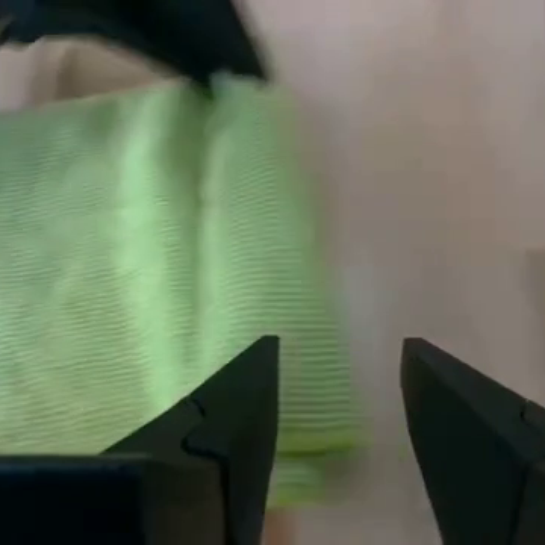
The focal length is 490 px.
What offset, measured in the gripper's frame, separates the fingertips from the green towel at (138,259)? 2.6 inches left; 0.2 inches up; 2.2 inches forward
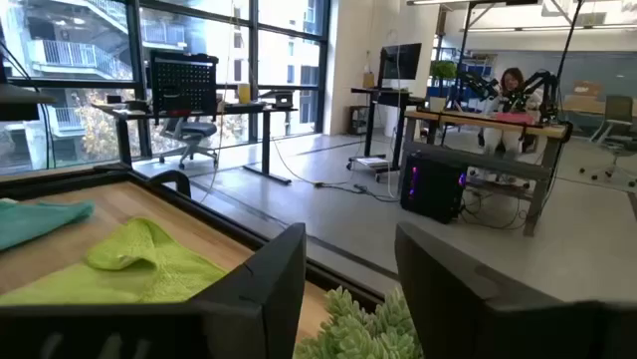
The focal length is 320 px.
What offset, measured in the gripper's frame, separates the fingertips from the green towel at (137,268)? 9.3 inches left; 7.2 inches down; 9.1 inches forward
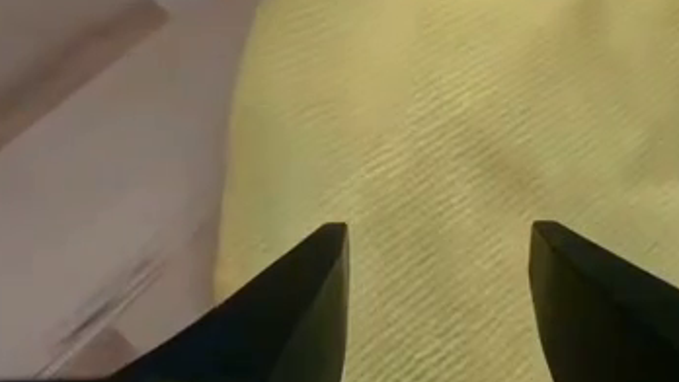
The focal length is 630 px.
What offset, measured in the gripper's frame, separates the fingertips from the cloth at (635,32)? 2.3 inches right; 0.9 inches up; 3.0 inches forward
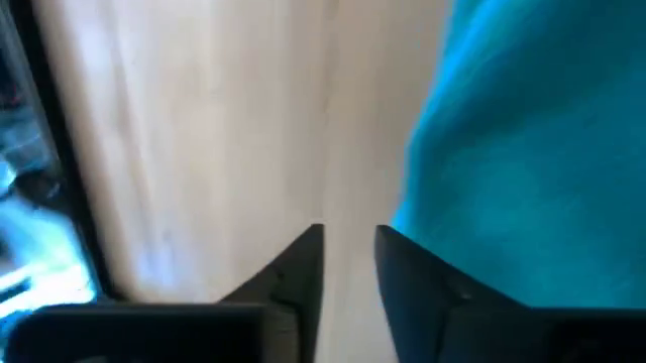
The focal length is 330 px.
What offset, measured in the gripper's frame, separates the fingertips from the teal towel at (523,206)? 2.3 inches right; 0.4 inches up; 0.3 inches forward
